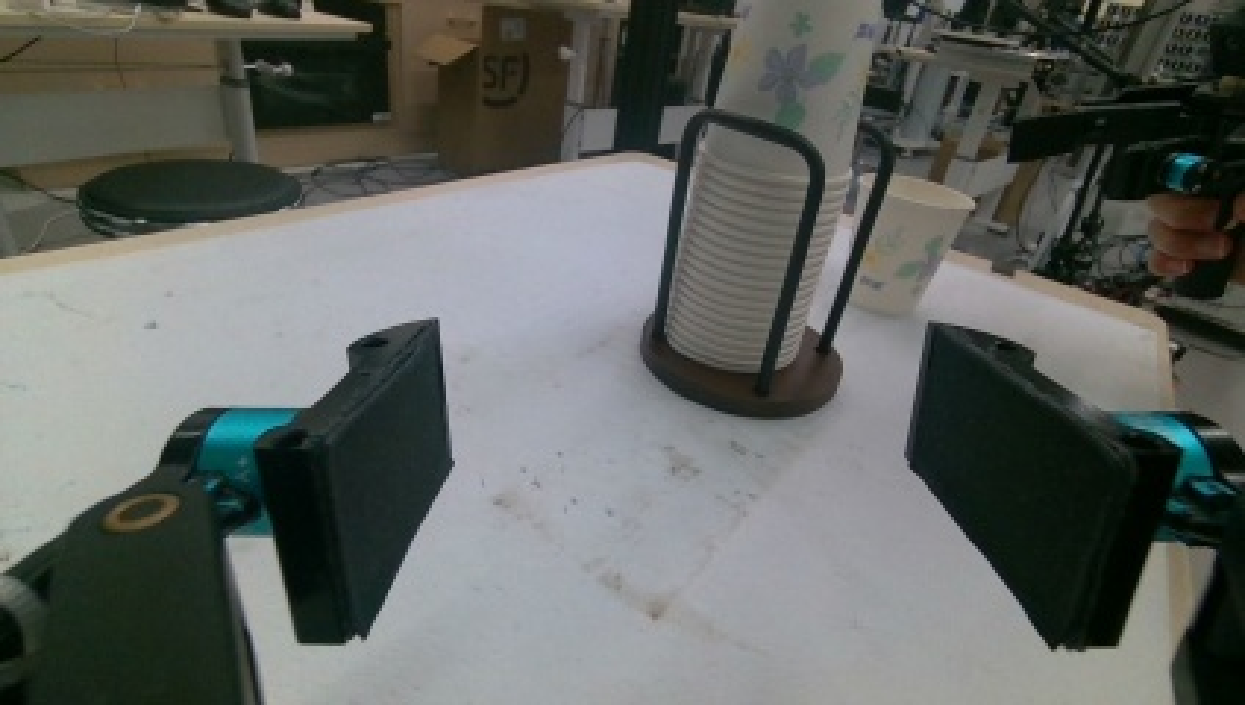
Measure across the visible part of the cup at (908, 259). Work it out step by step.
Actual size ≈ 9.5 cm
Opposite edges: (890, 311), (935, 184)
Apparent size = √((935 - 890)² + (311 - 184)²) = 135 px
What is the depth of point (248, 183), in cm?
108.5
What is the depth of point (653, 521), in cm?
23.7
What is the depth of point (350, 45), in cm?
261.5
